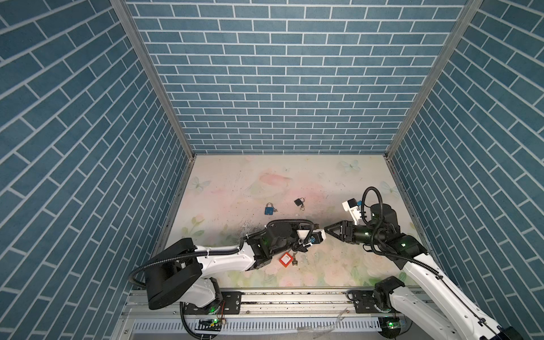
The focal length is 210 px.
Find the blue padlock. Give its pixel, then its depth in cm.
(269, 210), 98.6 cm
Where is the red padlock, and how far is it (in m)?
(286, 259), 0.838 m
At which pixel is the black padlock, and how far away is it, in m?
(298, 202), 1.019 m
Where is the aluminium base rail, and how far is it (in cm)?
(342, 314), 73.2 cm
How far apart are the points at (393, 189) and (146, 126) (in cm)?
120.3
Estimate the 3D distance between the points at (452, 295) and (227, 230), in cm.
78.0
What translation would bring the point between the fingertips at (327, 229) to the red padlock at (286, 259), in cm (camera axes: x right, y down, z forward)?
-14.4, 14.7, 10.0
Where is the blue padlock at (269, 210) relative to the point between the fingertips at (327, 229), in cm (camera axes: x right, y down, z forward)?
-22.3, -2.7, 24.8
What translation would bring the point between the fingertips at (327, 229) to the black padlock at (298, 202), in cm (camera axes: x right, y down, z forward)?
-8.0, -6.0, 28.1
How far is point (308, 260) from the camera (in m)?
0.852
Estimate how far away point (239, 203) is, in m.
1.032
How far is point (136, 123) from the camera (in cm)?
81.2
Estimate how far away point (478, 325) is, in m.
0.414
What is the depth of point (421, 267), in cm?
50.4
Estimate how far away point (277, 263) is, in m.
0.845
